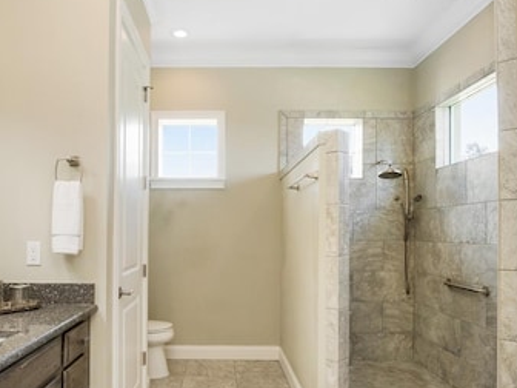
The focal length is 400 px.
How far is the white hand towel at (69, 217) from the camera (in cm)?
187.6
